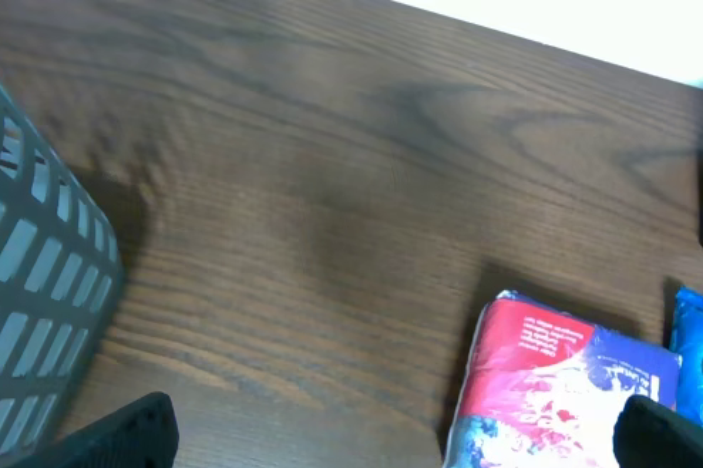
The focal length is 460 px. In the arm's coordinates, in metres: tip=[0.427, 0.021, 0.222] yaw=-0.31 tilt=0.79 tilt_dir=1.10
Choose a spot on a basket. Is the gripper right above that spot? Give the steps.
Basket: at (27, 262)
Where the gripper would land: (337, 412)
Offset right in the image ~ -0.158 m
Offset up in the image ~ 0.068 m
Image right, in the arm's axes = (cos(yaw), sin(yaw)) = (cos(-0.31), sin(-0.31)) = (0.952, -0.305)
Image up, in the arm's axes = (-sin(yaw), cos(yaw)) = (0.305, 0.952)
Move = offset right * image right + offset up * image up = -0.158 * (0.952, -0.305) + 0.068 * (0.305, 0.952) = (-0.130, 0.113) m
Goal = tip + move = (0.427, 0.021) + (-0.130, 0.113) = (0.297, 0.134) m
Length of the move = sqrt((-0.130)**2 + 0.113**2) = 0.172 m
Lined up (within 0.02 m)? 0.172 >= 0.02, so no
